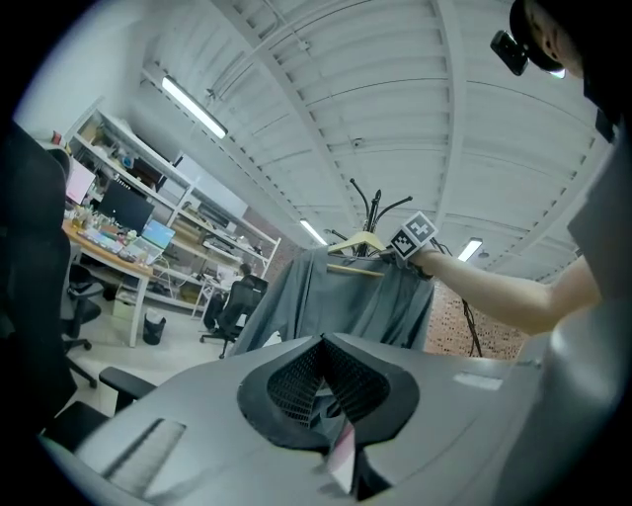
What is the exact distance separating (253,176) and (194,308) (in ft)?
8.35

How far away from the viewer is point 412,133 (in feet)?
3.70

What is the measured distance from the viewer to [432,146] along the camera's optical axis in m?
1.14

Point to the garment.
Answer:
(335, 297)

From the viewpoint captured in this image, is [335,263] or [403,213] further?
[403,213]

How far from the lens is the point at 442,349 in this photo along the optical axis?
7.549 ft

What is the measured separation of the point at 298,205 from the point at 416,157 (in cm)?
255.3

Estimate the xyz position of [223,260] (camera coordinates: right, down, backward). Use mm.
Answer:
(-1583, 115, -2256)

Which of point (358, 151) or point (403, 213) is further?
point (403, 213)

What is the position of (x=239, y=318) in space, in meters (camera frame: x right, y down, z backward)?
(-0.898, 0.742, -1.509)

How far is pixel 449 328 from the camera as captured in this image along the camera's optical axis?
7.880 feet

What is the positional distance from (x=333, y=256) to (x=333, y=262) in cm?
2.1

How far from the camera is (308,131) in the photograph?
141.6 cm

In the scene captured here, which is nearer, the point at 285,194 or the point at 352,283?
the point at 352,283

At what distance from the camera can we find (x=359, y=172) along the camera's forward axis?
191.2 centimetres

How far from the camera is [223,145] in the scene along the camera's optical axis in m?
1.93

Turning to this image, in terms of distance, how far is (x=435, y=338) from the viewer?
2470 mm

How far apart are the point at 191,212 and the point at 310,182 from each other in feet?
6.54
